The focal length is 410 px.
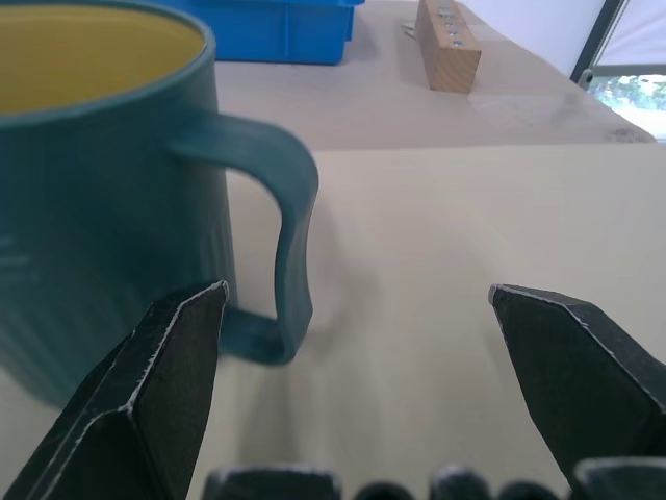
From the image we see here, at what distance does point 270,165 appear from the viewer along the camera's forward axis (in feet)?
0.276

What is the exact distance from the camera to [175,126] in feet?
0.256

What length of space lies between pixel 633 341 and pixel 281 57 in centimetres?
32.2

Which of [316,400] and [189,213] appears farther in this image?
[316,400]

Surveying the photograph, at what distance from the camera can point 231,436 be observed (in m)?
0.113

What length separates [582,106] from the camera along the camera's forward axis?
0.330 m

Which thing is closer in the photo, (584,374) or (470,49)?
(584,374)

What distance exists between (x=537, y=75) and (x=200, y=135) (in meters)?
0.389

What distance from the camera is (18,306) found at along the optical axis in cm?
8.3

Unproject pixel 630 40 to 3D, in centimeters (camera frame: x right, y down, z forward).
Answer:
(69.3, -48.2, 93.3)

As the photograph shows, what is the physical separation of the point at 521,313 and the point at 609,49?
1.146 metres

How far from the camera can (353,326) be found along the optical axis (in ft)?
0.468

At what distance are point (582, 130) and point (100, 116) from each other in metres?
0.328

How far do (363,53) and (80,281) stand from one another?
13.90 inches

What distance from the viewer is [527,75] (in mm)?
372

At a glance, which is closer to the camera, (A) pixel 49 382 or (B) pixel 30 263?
(B) pixel 30 263

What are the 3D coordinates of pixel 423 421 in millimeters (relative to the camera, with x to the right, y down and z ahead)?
(27, 50, 119)

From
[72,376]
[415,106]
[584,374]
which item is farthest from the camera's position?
[415,106]

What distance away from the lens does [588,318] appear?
0.232 feet

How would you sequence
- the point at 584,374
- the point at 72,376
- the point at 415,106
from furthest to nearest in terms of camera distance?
the point at 415,106, the point at 72,376, the point at 584,374

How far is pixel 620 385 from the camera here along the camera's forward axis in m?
0.062

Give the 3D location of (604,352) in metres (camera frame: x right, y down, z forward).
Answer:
(0.044, 0.016, 0.064)

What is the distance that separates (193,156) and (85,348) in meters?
0.054
